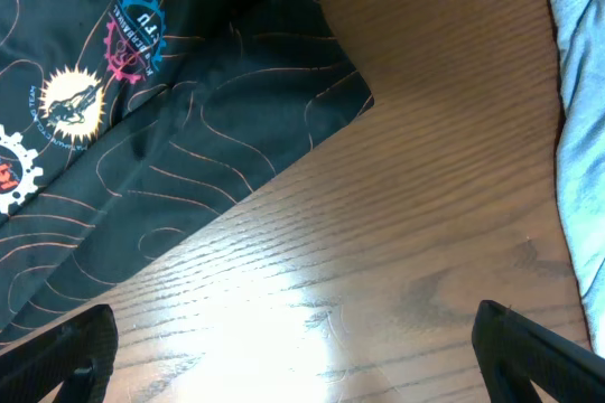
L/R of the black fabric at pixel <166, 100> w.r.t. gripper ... left
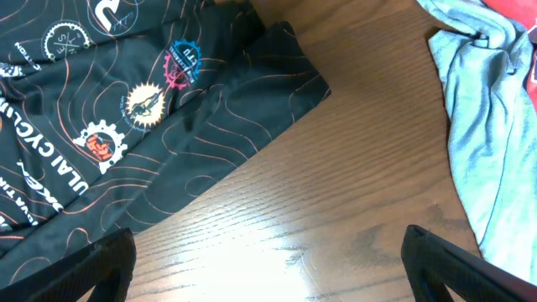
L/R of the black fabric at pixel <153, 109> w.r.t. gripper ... left
